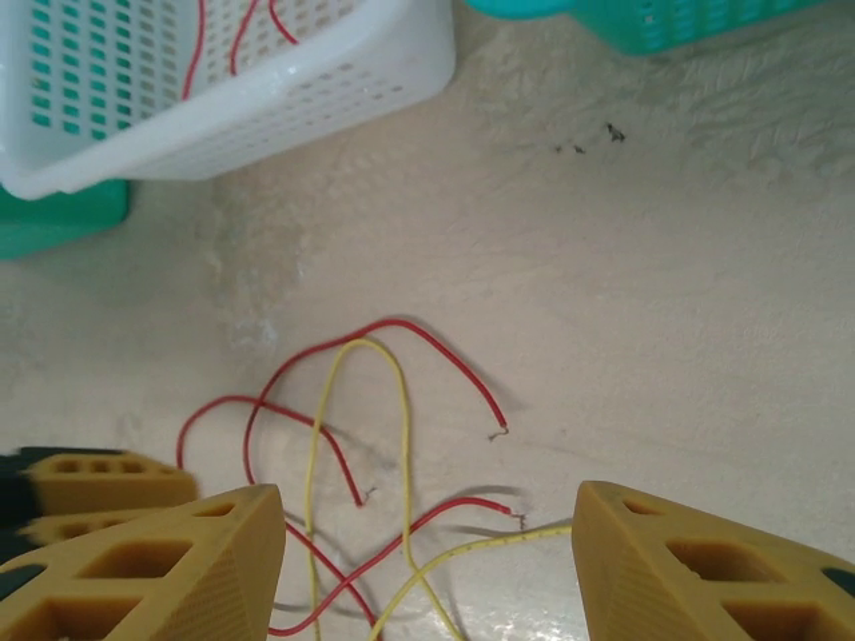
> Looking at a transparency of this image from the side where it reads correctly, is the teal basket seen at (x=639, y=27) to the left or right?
right
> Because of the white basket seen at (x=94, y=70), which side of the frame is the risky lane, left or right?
left
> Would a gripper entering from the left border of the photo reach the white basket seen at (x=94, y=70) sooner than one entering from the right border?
yes
